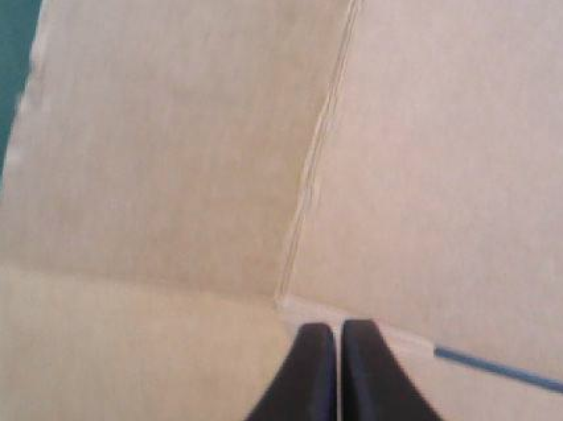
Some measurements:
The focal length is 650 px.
The spot at (275, 405) and the spot at (348, 207): which one is nearer to the camera?
The spot at (275, 405).
Depth ordering question: the spot at (292, 358) in front of the spot at (66, 116) relative to the camera?
Yes.
How far away from the viewer does the spot at (20, 139) sit? Report lengths in centimetres.
26.3 cm.
What depth would a depth sensor at the camera report for the spot at (452, 213)? Report lengths in centimetres.
24.4 cm.
Find the distance between the spot at (452, 213) and the spot at (20, 139). Report lengths in centimetres.
16.9 cm.
Tell me the distance from the viewpoint to the spot at (422, 85). Report lengths in centimetres.
24.9 cm.
The spot at (66, 116) is how far from the spot at (422, 85)? Report lengths in centimetres.
13.9 cm.
